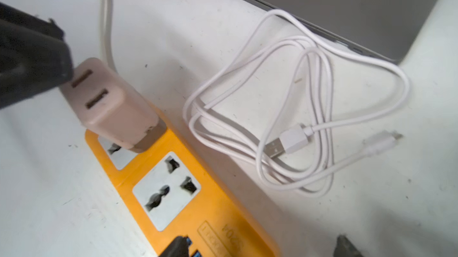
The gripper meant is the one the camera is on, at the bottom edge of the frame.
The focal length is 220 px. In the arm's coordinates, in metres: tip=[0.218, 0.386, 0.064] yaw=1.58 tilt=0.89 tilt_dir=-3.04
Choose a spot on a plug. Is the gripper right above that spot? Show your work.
Plug: at (113, 111)
Going straight down, the gripper lands at: (264, 244)
Error right in the picture ≈ -0.074 m
Error up in the picture ≈ 0.058 m
Picture right, in the arm's axes = (cos(yaw), sin(yaw)) = (cos(1.58), sin(1.58)) = (-0.009, 1.000)
Picture up, in the arm's axes = (-sin(yaw), cos(yaw)) = (-1.000, -0.009)
Move = error right × picture right + error up × picture up = -0.074 × (-0.009, 1.000) + 0.058 × (-1.000, -0.009) = (-0.057, -0.075) m
Target = tip + move = (0.218, 0.386) + (-0.057, -0.075) = (0.161, 0.311) m
Distance to move = √((-0.057)² + (-0.075)²) = 0.094 m
Lined up (within 0.02 m)? 0.094 ≥ 0.02, so no
